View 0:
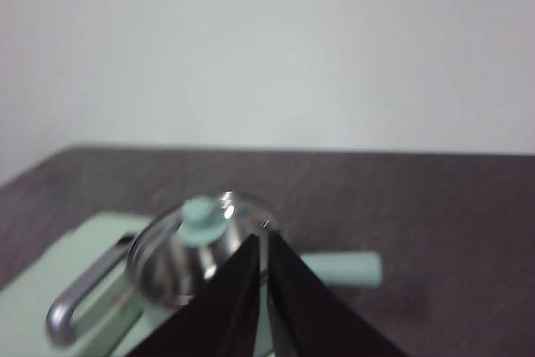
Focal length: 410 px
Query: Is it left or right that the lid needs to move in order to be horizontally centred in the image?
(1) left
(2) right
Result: 2
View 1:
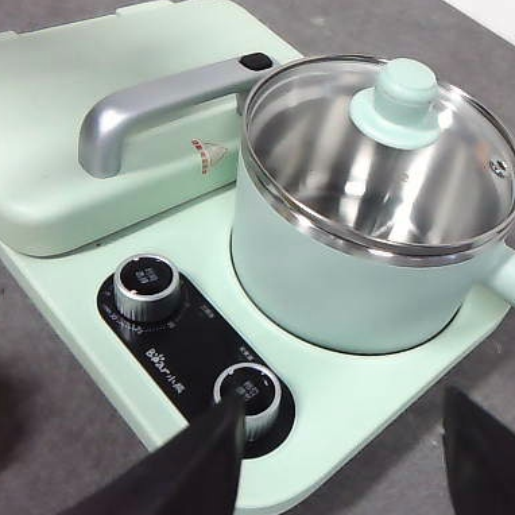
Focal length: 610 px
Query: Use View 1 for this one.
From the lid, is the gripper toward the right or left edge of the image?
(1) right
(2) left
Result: 2
